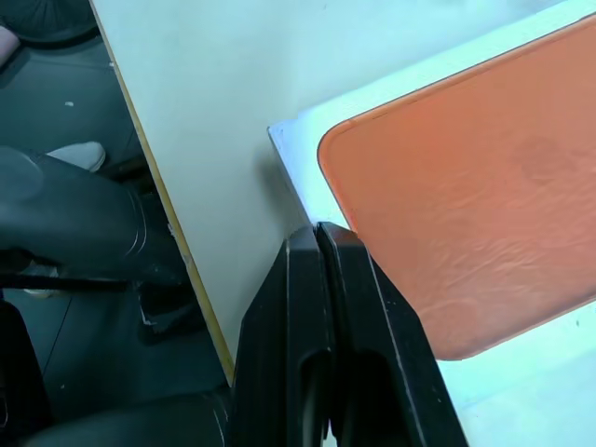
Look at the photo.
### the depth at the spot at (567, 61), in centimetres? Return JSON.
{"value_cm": 12.0}

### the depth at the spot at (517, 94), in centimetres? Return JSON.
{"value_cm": 11.7}

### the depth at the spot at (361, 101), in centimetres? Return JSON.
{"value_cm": 11.7}

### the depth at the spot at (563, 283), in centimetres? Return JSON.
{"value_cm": 9.9}

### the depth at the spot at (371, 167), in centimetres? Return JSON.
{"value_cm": 11.0}

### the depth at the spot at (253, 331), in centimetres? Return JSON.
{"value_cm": 6.1}

